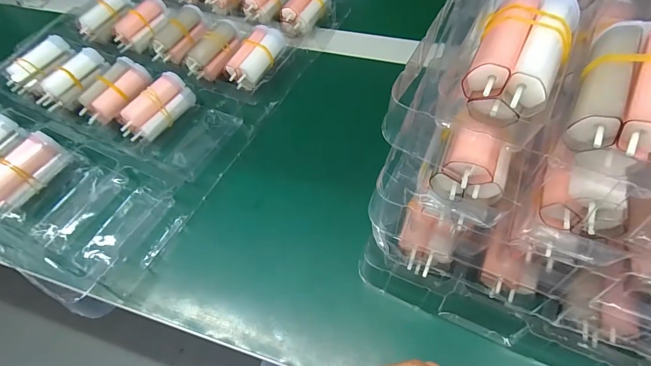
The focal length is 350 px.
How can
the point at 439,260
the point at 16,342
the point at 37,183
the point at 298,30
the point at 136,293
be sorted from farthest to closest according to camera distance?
1. the point at 16,342
2. the point at 298,30
3. the point at 37,183
4. the point at 136,293
5. the point at 439,260

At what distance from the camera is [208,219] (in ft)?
0.916

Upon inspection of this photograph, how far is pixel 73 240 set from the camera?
271 mm

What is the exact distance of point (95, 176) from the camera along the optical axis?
0.999 feet

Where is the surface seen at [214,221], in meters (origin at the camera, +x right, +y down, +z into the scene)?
(-0.089, 0.031, 0.278)

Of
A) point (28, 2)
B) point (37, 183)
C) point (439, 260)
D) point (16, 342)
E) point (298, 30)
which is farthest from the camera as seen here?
point (16, 342)

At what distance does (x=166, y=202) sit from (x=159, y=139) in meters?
0.074

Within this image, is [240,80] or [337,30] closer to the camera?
[240,80]

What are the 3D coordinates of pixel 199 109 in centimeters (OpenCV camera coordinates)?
(-12.3, -7.2, 34.2)

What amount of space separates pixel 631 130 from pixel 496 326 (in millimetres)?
139

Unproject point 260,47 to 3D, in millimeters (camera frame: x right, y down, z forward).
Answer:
(-62, -131, 339)

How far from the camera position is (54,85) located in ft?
1.099

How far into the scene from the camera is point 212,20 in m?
0.388

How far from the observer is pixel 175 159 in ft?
1.007

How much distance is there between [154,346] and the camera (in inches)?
31.83

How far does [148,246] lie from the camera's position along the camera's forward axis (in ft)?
0.864

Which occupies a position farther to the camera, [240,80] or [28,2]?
[28,2]

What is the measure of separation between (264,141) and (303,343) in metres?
0.173

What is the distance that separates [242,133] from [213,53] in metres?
0.094

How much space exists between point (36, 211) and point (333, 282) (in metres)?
0.251

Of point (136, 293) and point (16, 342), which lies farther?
point (16, 342)

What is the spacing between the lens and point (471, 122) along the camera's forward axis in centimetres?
17.2

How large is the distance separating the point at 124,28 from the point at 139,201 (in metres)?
0.211
